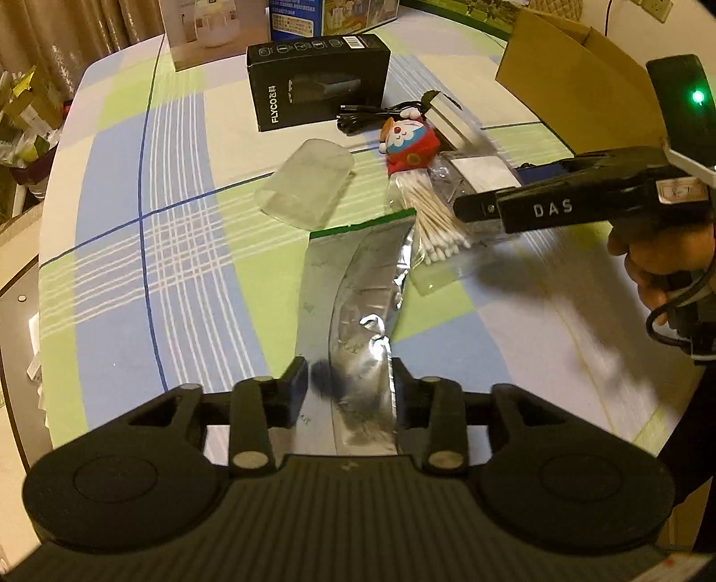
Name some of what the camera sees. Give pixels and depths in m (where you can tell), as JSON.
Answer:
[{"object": "clear plastic cup", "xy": [307, 181]}, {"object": "black FLYCO box", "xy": [313, 81], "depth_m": 0.256}, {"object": "checked tablecloth", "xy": [148, 251], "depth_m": 0.232}]

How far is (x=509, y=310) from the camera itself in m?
0.23

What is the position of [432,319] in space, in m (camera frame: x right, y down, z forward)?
(0.057, 0.024, 0.224)

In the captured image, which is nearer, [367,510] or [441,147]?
[367,510]

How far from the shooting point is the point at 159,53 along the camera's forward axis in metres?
0.37

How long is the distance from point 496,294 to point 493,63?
411 millimetres

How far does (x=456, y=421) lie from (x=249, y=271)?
18.9cm

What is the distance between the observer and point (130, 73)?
1.125 feet

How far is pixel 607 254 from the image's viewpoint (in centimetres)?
26.3

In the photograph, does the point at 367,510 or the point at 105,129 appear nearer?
the point at 367,510

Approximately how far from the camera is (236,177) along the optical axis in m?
0.27

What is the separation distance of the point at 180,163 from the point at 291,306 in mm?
183

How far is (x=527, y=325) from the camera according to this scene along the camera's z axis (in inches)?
8.88

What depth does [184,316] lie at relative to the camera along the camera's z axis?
8.38 inches

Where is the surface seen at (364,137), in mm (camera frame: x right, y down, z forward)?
(14, -141, 298)

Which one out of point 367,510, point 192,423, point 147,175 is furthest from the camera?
point 147,175

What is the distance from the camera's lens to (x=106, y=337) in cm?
19.9

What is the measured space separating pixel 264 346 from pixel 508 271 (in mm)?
191
